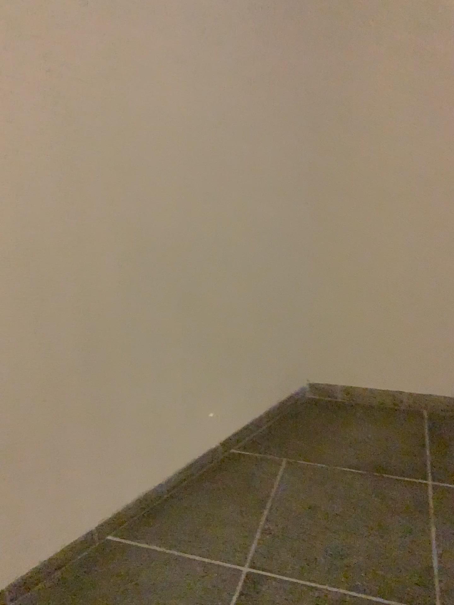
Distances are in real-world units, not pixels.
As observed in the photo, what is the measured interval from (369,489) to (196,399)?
722mm

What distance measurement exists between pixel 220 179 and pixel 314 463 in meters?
1.17

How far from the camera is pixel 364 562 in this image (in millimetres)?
1529

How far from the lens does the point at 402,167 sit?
84.6 inches

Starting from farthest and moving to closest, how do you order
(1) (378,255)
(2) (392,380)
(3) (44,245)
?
(2) (392,380) → (1) (378,255) → (3) (44,245)

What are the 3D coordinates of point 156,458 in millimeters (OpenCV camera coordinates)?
(-256, 596, 1843)

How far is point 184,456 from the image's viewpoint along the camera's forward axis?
1963 mm

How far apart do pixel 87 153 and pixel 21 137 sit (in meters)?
0.19

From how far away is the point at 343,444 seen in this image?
2133 millimetres

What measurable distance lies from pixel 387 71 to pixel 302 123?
390 millimetres

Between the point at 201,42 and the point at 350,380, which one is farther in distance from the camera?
the point at 350,380

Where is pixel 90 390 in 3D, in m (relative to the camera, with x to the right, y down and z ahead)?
(-0.42, 0.29, 1.56)

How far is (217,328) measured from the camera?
6.52 feet

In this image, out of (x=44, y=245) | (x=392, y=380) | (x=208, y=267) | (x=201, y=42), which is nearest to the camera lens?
(x=44, y=245)

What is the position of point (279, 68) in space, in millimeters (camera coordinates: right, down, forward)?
(214, -920, 2035)

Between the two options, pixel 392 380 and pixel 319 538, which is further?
pixel 392 380

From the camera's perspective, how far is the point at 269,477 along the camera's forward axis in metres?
1.94

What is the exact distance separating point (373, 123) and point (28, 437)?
5.85 feet

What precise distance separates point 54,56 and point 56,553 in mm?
1454

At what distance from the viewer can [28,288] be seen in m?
1.35

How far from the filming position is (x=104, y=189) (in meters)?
1.48

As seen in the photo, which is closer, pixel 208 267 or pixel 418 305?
pixel 208 267

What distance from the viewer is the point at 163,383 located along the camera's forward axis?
1810 millimetres
